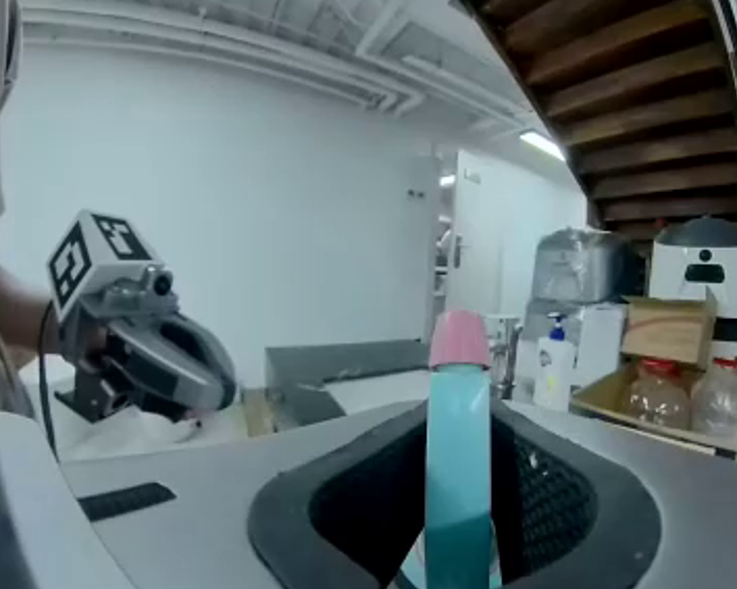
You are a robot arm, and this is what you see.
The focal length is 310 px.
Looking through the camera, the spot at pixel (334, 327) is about 2696 mm away.
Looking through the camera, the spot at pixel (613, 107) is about 1333 mm away.
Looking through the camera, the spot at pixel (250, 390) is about 2445 mm away.
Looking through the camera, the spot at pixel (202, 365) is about 250 mm away.
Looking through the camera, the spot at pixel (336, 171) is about 2554 mm away.
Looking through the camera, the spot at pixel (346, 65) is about 2010 mm away.
